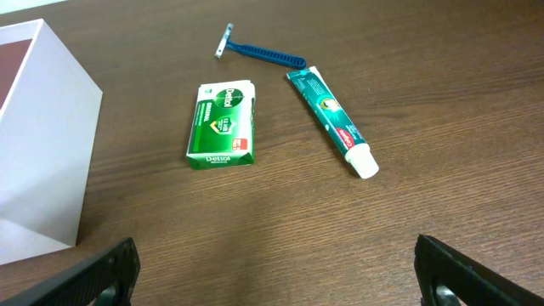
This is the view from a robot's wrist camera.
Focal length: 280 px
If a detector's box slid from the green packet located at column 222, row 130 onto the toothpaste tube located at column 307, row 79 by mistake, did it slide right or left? right
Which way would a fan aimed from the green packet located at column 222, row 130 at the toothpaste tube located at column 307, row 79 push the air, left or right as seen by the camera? right
